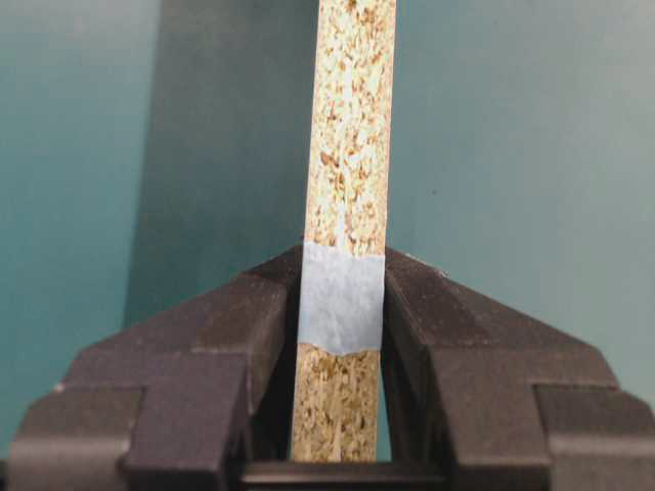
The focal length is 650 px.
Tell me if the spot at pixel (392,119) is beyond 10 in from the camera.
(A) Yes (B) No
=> B
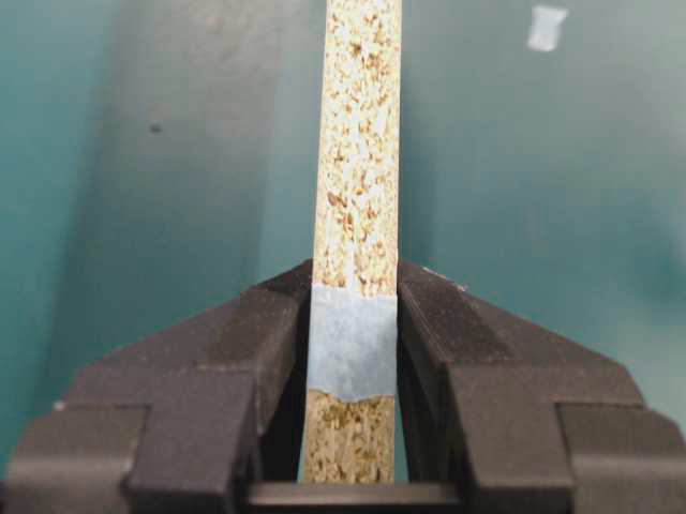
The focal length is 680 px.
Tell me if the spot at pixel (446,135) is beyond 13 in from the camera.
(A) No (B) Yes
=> A
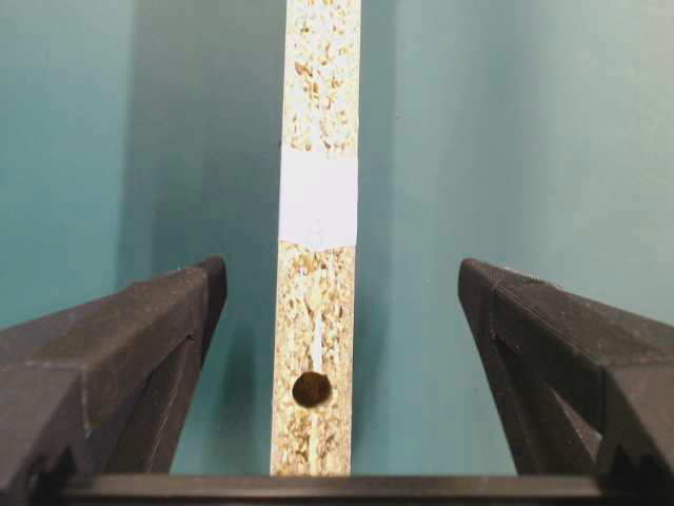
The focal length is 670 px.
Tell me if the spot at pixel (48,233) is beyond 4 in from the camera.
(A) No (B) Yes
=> B
